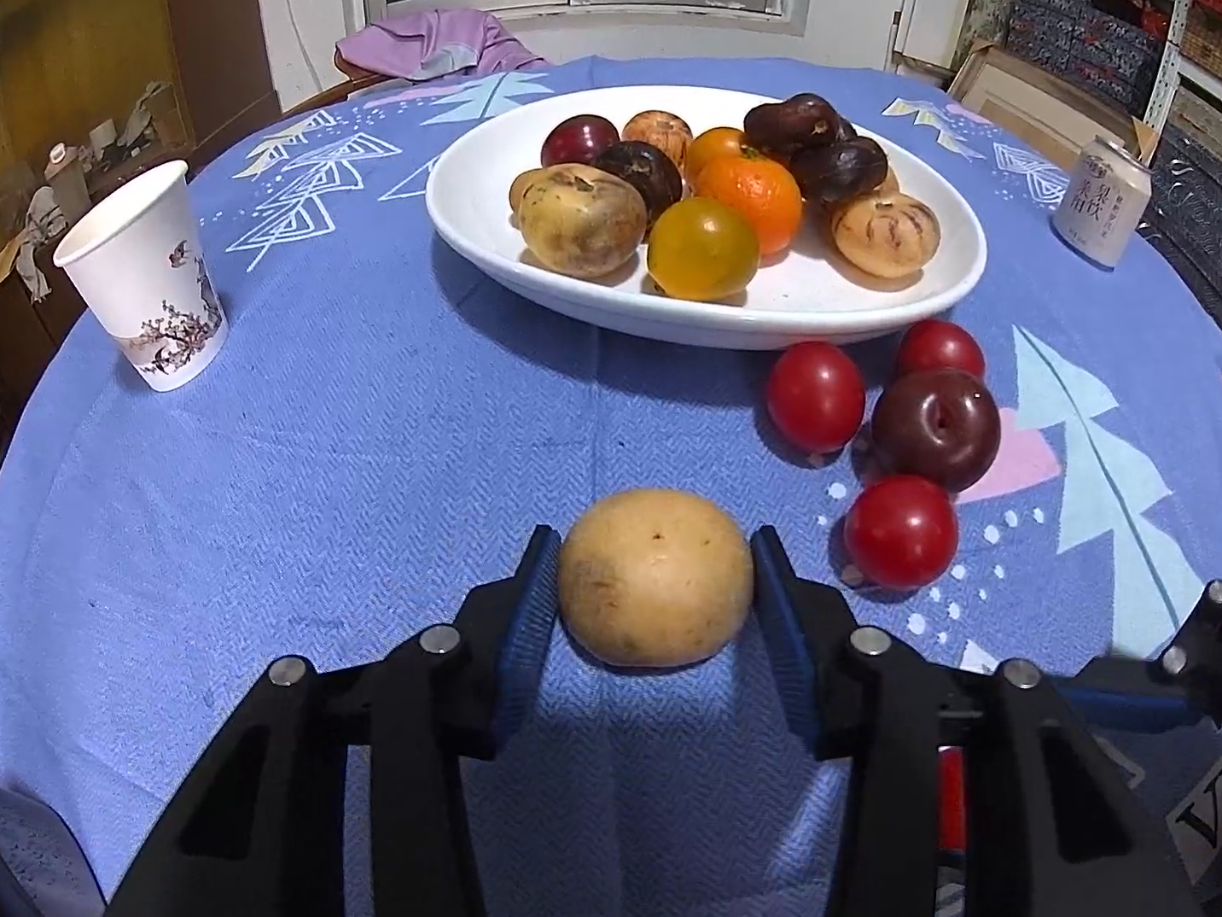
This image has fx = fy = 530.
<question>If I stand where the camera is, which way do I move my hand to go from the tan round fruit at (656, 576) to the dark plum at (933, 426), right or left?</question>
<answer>right</answer>
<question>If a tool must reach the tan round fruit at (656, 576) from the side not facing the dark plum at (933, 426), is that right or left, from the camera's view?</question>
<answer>left</answer>
